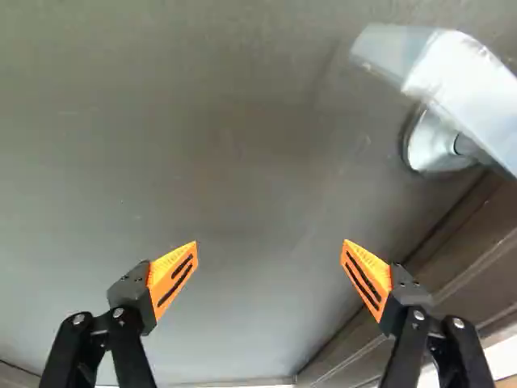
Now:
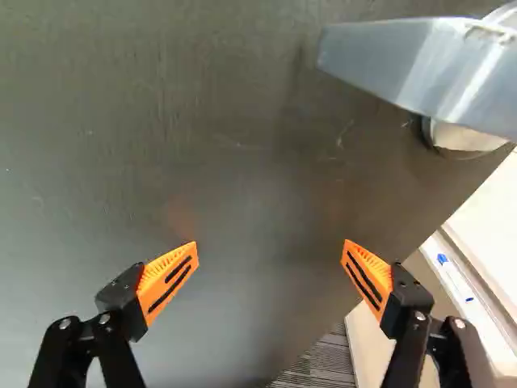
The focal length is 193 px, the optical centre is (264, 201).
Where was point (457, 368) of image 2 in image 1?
on the gripper
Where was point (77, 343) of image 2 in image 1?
on the gripper
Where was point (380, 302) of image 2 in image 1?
on the gripper
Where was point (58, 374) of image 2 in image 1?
on the gripper
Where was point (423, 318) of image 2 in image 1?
on the gripper
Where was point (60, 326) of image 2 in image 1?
on the gripper
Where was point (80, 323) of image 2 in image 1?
on the gripper
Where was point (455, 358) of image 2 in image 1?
on the gripper
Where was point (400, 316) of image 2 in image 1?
on the gripper
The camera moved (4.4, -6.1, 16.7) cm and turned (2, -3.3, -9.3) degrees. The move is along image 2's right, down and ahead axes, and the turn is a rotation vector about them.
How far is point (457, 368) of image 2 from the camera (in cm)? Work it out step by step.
In image 1: it moves with the camera, so can't triangulate
Depth: about 8.2 cm
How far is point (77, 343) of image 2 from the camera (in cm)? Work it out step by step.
In image 1: it moves with the camera, so can't triangulate
Depth: about 9.0 cm
